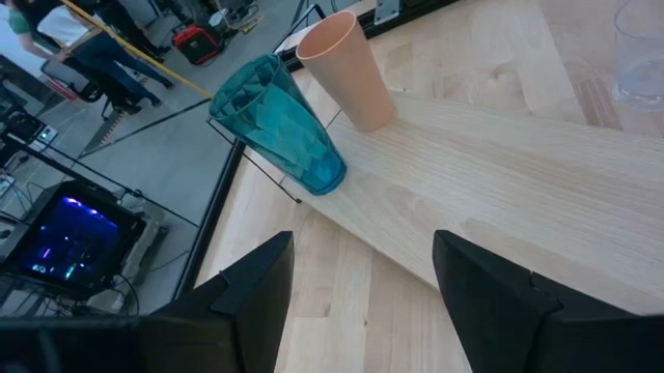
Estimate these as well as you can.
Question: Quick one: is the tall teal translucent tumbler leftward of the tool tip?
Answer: yes

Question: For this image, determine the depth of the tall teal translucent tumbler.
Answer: 11.9 inches

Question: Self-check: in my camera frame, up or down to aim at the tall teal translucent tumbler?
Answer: up

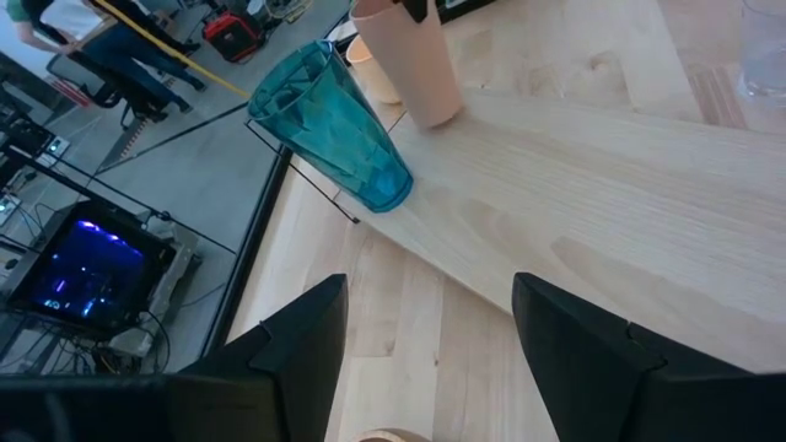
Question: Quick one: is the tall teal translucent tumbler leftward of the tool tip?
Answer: yes

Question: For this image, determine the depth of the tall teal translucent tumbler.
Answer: 11.8 inches

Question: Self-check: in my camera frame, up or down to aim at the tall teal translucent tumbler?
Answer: up

